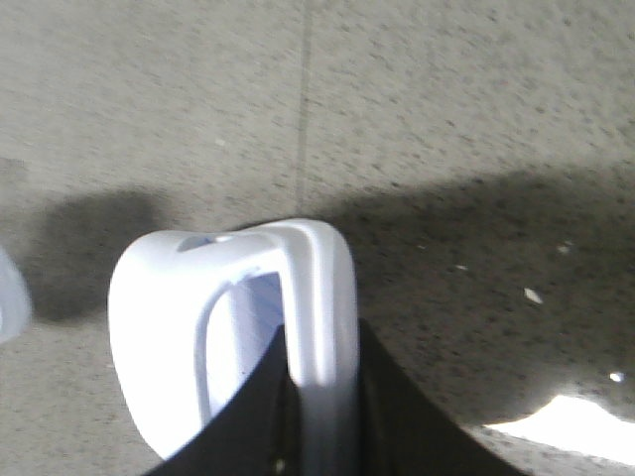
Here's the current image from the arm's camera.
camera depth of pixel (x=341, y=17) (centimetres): 27
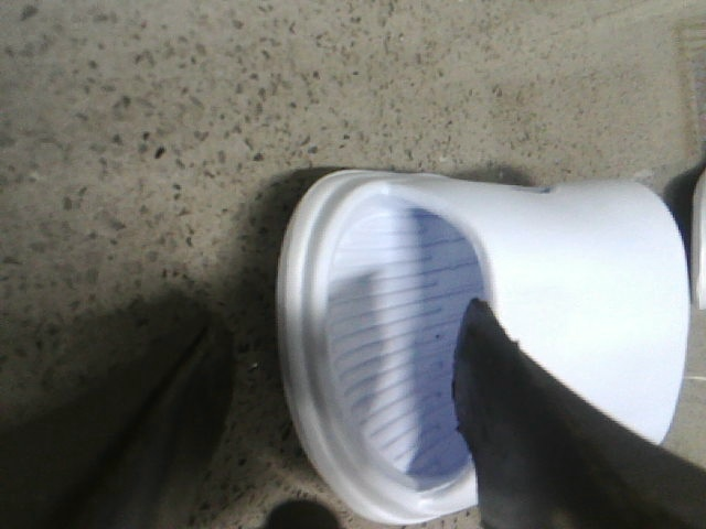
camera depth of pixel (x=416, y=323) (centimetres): 14
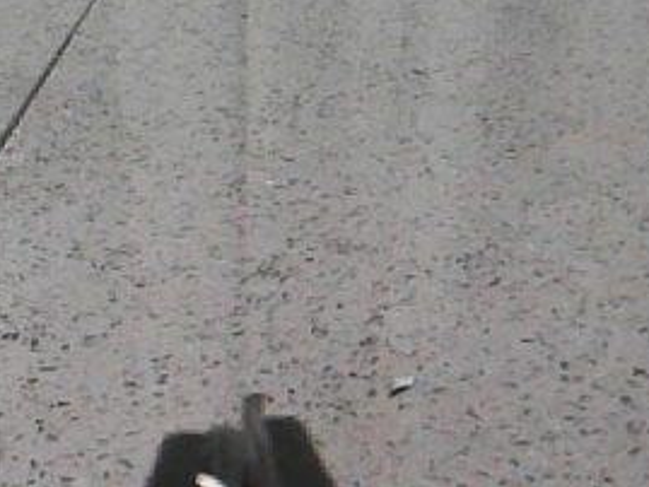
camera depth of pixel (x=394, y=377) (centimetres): 26
